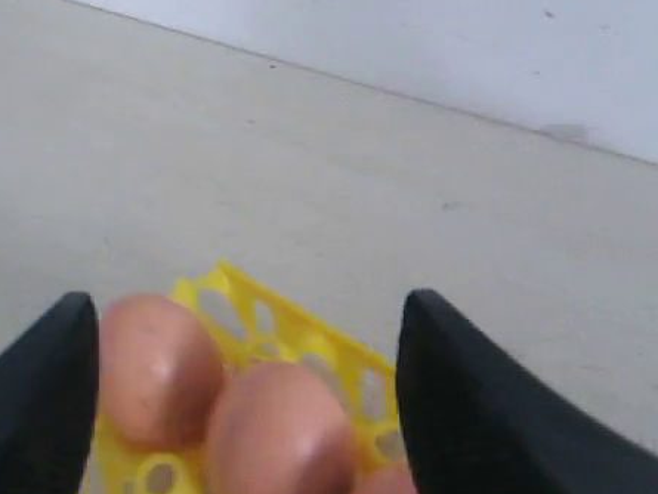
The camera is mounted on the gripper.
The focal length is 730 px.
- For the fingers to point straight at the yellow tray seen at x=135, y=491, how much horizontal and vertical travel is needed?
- That's 34 millimeters to the left and 101 millimeters down.
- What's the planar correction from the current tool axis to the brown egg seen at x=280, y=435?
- In gripper coordinates, pointing the fingers straight at the brown egg seen at x=280, y=435 calls for a shift of 8 millimeters to the right and 68 millimeters down.
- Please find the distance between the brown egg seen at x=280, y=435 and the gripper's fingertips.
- The brown egg seen at x=280, y=435 is 87 millimeters away.
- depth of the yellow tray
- About 218 millimeters from the camera.
